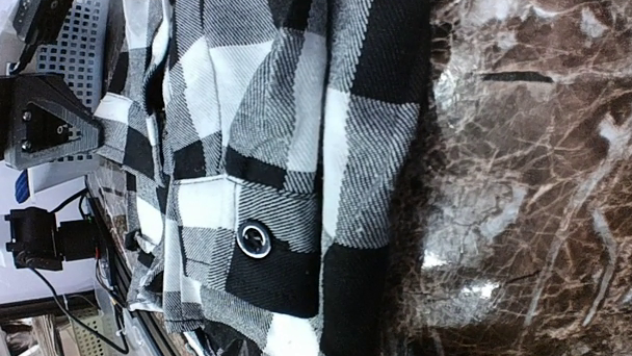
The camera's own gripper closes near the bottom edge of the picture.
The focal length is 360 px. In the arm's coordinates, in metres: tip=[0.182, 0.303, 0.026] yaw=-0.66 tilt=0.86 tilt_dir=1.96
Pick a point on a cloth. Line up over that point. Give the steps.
Cloth: at (260, 106)
Spot straight below the gripper: (330, 352)
Offset right in the picture: about -0.012 m
Offset up in the picture: about 0.069 m
Picture right, in the arm's axes = (cos(yaw), sin(yaw)) = (cos(-0.66), sin(-0.66)) = (0.790, -0.613)
Picture up, in the arm's axes = (-sin(yaw), cos(yaw)) = (0.613, 0.790)
Move = offset right * picture right + offset up * picture up = -0.012 * (0.790, -0.613) + 0.069 * (0.613, 0.790) = (0.033, 0.062) m
New position = tip + move = (0.182, 0.303) + (0.033, 0.062) = (0.215, 0.365) m
Distance to move = sqrt(0.033^2 + 0.062^2) = 0.070 m
Already lined up (within 0.02 m)? 0.070 >= 0.02, so no
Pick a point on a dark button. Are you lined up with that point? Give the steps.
Dark button: at (253, 236)
Spot straight below the gripper: (330, 352)
Offset right in the picture: about -0.023 m
Offset up in the picture: about 0.033 m
Picture right, in the arm's axes = (cos(yaw), sin(yaw)) = (cos(-0.66), sin(-0.66)) = (0.790, -0.613)
Picture up, in the arm's axes = (-sin(yaw), cos(yaw)) = (0.613, 0.790)
Move = offset right * picture right + offset up * picture up = -0.023 * (0.790, -0.613) + 0.033 * (0.613, 0.790) = (0.002, 0.040) m
New position = tip + move = (0.182, 0.303) + (0.002, 0.040) = (0.184, 0.343) m
Distance to move = sqrt(0.002^2 + 0.040^2) = 0.040 m
Lined up (within 0.02 m)? 0.040 >= 0.02, so no
